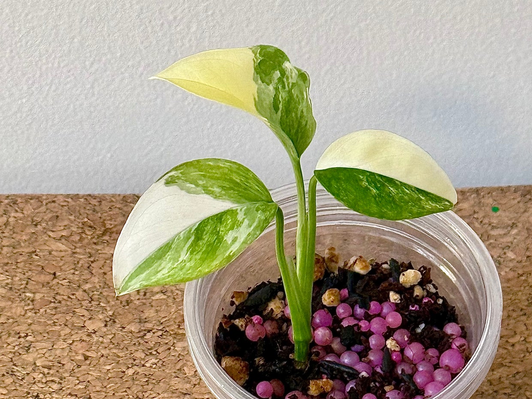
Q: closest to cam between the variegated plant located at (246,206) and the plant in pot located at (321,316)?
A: The variegated plant
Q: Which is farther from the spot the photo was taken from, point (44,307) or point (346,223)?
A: Point (44,307)
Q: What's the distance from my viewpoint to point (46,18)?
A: 37.2 cm
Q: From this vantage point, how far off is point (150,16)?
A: 37.0 cm
